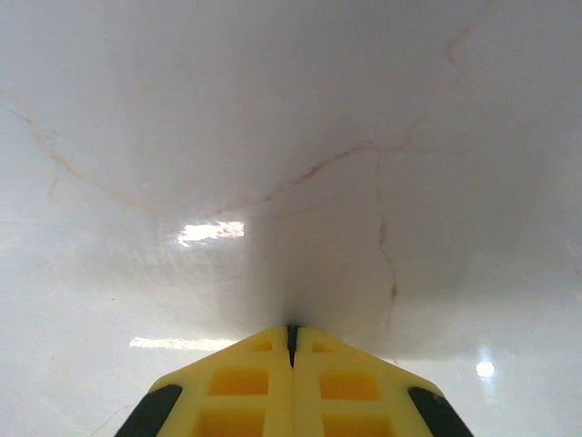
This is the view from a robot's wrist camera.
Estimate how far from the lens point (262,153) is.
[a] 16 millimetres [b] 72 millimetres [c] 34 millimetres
b
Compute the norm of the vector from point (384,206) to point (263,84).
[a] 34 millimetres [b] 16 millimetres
a
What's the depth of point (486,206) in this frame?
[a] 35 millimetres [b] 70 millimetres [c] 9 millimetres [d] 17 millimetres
b
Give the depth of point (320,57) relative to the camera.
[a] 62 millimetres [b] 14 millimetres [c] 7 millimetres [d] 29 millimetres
a
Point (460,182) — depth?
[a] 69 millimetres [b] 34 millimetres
a
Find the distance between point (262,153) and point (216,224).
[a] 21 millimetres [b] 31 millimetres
a
